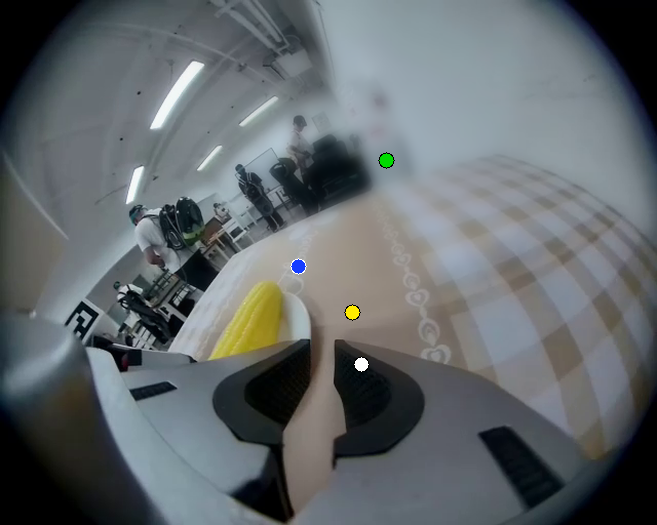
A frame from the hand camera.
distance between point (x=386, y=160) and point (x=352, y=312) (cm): 125
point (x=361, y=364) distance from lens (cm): 6
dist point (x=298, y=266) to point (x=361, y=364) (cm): 20
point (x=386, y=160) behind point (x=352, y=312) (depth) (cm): 86
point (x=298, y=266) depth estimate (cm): 25
